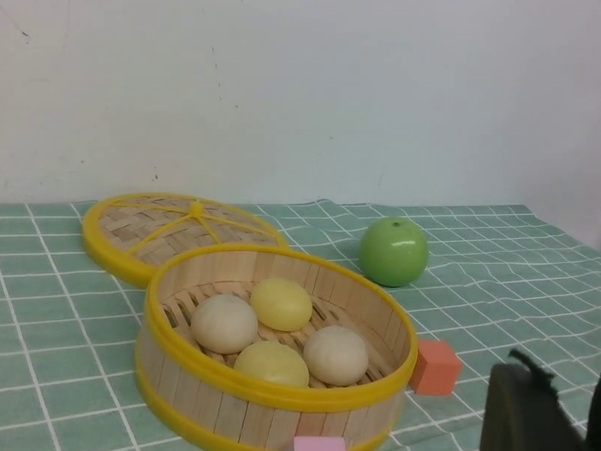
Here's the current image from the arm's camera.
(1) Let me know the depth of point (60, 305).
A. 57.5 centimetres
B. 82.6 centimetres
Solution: A. 57.5 centimetres
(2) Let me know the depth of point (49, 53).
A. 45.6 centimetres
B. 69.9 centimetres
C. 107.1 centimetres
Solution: B. 69.9 centimetres
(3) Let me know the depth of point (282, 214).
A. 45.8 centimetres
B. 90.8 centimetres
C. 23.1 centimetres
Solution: B. 90.8 centimetres
